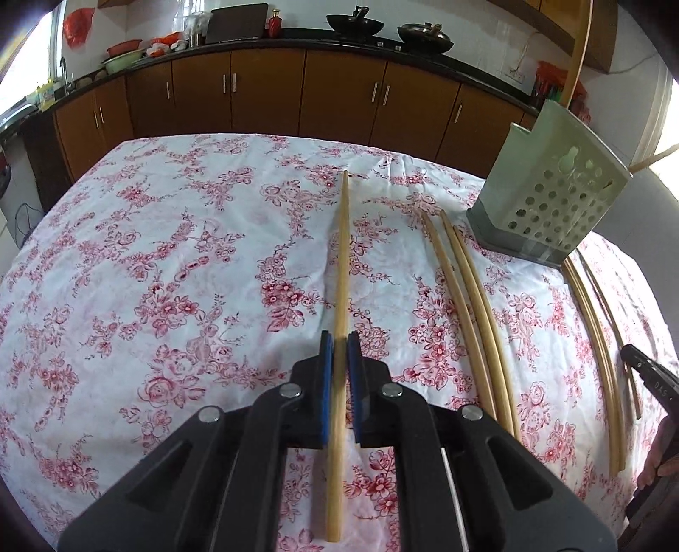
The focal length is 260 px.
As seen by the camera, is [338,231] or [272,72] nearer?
[338,231]

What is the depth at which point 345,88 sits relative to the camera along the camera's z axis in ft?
3.247

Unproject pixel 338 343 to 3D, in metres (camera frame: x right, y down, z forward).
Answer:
(0.000, 0.033, 0.125)

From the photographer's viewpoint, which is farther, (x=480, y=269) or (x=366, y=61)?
(x=366, y=61)

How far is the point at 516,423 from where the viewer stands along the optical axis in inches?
4.15

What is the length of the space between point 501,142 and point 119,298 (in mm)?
1602

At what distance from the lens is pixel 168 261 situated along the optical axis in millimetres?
142

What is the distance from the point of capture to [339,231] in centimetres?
18.1

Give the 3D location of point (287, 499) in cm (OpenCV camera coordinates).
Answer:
(-2.1, 9.2, 7.8)

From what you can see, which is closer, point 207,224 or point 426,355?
point 426,355

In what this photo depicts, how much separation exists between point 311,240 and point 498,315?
140mm

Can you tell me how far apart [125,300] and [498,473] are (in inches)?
7.36

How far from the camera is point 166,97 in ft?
3.114

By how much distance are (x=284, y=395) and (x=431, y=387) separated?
0.272 ft

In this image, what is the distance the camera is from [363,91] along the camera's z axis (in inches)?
39.40

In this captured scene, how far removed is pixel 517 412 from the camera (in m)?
0.112

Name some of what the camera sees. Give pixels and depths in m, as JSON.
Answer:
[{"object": "flowery cloth", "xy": [170, 255], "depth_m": 0.145}, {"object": "holder", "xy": [547, 200], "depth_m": 0.152}]

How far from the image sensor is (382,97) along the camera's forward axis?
1014 millimetres
